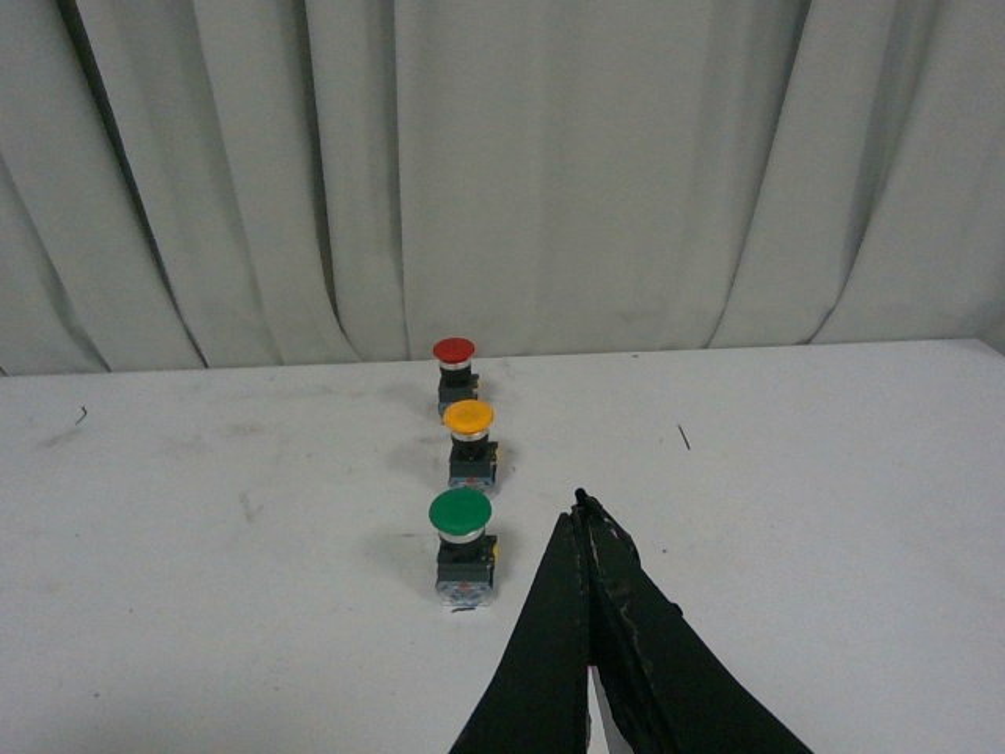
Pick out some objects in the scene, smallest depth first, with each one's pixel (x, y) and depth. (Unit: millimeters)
- green push button: [464, 511]; 378 mm
- yellow push button: [468, 417]; 469 mm
- red push button: [454, 351]; 561 mm
- gray curtain: [184, 183]; 563 mm

